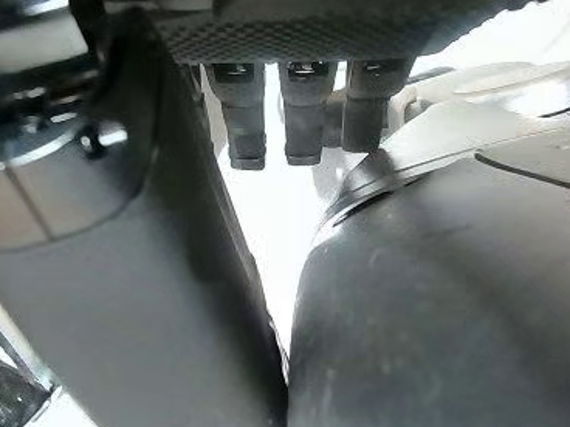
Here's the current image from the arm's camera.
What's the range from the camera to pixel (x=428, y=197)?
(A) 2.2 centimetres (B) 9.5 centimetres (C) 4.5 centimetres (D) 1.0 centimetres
B
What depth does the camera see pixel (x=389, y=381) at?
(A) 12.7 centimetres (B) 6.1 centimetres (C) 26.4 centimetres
B
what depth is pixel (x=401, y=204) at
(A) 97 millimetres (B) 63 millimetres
A
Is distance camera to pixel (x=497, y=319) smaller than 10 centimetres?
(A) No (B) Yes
B
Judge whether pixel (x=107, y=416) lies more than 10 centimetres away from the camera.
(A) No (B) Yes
A
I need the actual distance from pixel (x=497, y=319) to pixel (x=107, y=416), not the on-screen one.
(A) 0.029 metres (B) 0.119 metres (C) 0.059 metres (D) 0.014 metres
C
